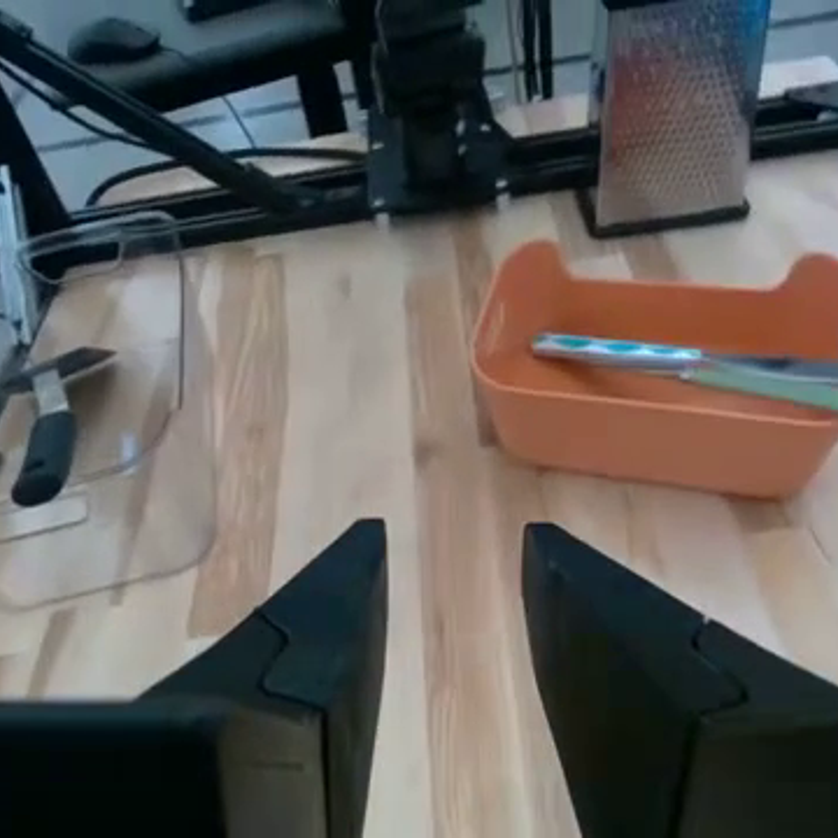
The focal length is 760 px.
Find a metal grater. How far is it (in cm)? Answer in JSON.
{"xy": [680, 105], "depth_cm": 55.1}
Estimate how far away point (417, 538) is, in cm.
44.5
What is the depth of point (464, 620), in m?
0.405
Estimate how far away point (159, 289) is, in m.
0.669
